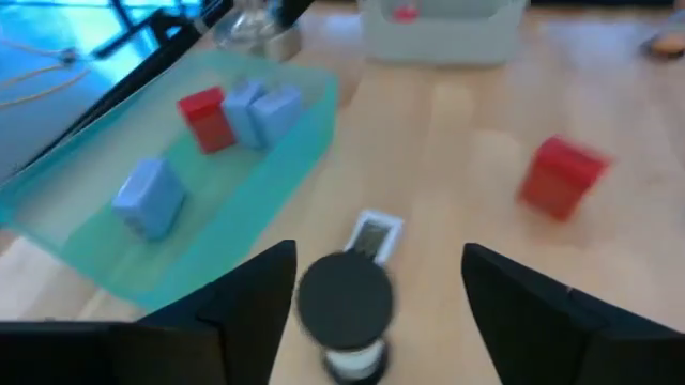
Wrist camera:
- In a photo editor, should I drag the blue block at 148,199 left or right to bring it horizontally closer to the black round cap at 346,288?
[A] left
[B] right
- [B] right
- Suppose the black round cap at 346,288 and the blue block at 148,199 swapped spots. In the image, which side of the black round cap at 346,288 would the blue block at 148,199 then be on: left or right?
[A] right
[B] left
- [A] right
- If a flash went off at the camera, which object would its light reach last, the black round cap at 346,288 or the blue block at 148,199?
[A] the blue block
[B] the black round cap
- [A] the blue block
